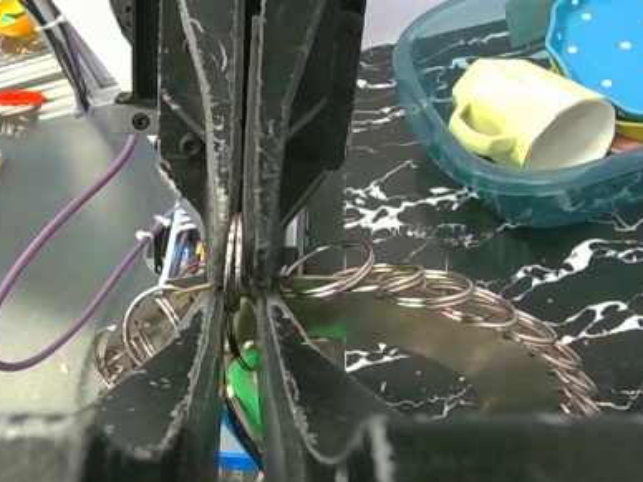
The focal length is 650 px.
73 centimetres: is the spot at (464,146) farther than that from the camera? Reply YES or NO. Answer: NO
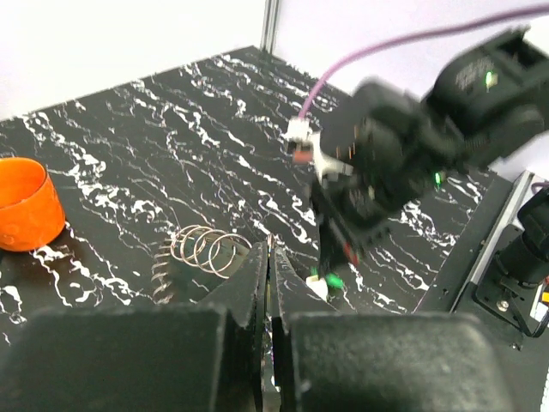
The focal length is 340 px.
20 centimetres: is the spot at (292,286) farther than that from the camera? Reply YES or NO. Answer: NO
